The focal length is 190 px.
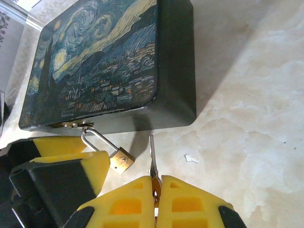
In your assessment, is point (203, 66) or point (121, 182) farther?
point (121, 182)

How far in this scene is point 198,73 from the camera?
0.725ft

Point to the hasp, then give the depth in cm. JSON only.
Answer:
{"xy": [72, 124], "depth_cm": 20.9}

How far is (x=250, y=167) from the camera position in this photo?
168mm

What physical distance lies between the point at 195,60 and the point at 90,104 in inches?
5.28

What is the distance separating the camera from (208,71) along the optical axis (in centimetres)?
21.5

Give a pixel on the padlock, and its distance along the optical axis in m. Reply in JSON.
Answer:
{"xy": [122, 161], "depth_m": 0.237}

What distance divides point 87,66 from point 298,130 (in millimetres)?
209

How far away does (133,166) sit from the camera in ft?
0.796

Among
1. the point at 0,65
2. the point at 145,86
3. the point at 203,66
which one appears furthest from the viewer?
the point at 0,65

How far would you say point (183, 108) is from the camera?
17.8cm

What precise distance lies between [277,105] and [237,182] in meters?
0.079

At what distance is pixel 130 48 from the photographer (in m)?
0.168

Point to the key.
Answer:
[152, 154]

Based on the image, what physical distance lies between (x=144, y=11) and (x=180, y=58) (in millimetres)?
54

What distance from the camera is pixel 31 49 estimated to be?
0.578 m

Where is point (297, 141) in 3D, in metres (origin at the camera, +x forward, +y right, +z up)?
(0.153, 0.120, -0.021)

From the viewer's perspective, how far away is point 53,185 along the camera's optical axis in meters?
0.135

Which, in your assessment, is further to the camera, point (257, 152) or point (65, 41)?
point (65, 41)

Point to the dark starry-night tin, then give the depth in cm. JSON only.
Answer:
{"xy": [105, 62], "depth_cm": 18.6}

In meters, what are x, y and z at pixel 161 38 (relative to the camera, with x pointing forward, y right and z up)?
(0.153, 0.008, 0.064)
